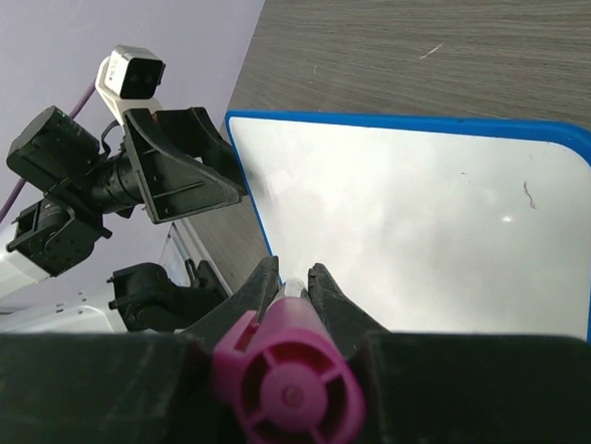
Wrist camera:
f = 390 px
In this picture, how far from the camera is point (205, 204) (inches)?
13.3 in
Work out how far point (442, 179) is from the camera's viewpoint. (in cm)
16.4 cm
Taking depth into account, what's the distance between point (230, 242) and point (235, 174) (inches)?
9.8 in
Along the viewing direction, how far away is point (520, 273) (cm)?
15.3 cm
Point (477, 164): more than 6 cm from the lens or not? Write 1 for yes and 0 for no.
1
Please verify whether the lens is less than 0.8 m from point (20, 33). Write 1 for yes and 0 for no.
1
